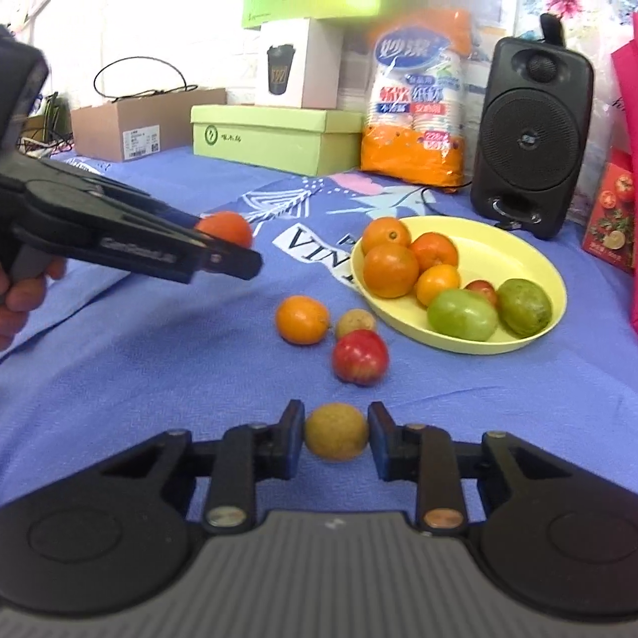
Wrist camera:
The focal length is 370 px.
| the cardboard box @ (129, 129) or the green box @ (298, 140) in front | green box |
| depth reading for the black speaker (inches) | 12 |
